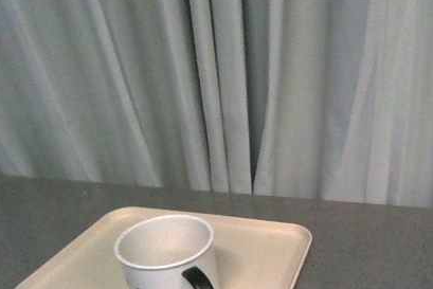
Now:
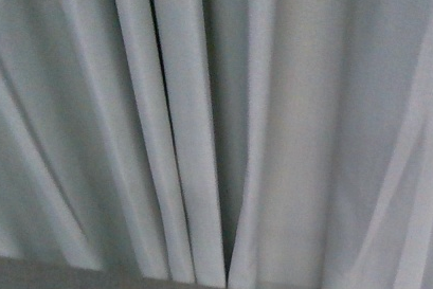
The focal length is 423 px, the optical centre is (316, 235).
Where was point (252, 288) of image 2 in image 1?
[270, 192]
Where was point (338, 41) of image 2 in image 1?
[323, 9]
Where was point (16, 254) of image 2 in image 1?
[98, 179]
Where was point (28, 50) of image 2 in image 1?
[125, 24]
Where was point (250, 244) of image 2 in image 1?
[269, 155]
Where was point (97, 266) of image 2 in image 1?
[159, 184]
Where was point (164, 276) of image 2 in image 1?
[207, 188]
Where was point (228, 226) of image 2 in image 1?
[254, 146]
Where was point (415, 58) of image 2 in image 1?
[367, 15]
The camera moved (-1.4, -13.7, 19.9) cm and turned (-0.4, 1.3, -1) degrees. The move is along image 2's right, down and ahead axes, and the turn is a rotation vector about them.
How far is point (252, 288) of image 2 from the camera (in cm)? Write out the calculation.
Match in image 1: (270, 192)
Lens distortion: small
Corrected for the turn = (270, 192) rotated by (0.4, -1.3, 1) degrees = (261, 188)
Disparity in y = 188 - 288 = -100 px
Pixels from centre = 188 - 235 = -47 px
Depth = (focal length × move down - pixels from centre × move ahead) / disparity = (423 × (-13.7) - (-47) × 19.9) / (-100) = (-5795.1 - (-935.3)) / (-100) = -4859.8 / (-100) = 48.6 cm
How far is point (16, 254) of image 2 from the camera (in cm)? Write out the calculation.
Match in image 1: (98, 179)
Lens distortion: too large to triangulate
Depth ≈ 54.3 cm
